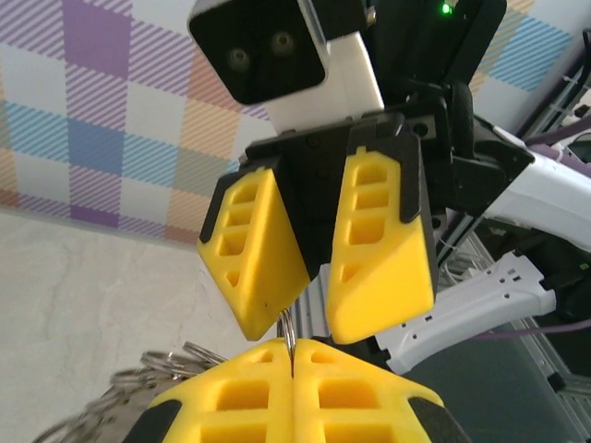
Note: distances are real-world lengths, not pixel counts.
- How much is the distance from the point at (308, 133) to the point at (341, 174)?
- 2.3 cm
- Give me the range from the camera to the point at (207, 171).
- 64.8 cm
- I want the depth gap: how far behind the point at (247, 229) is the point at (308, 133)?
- 2.4 cm
